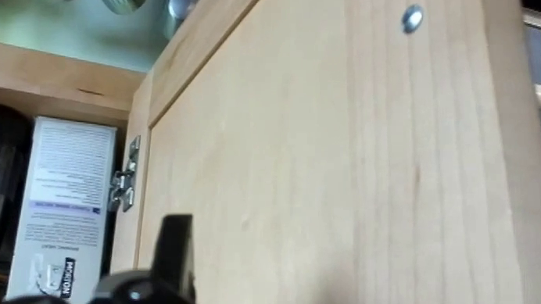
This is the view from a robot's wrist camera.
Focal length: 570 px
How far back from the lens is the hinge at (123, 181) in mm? 460 millimeters
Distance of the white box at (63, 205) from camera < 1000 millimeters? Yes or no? yes
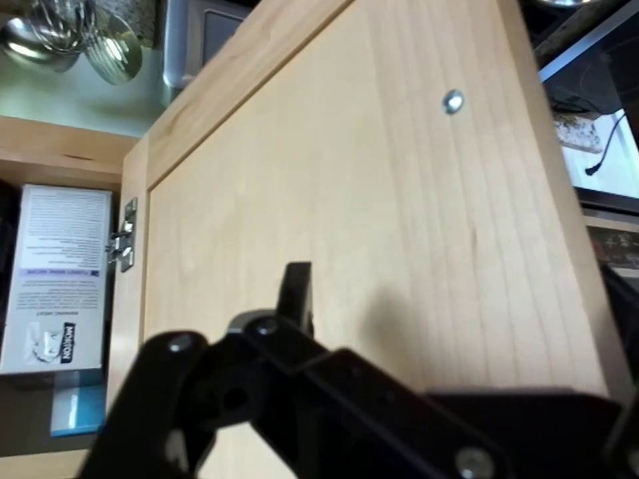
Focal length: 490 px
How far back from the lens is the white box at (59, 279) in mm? 445 millimeters
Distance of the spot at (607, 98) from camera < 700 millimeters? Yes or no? no
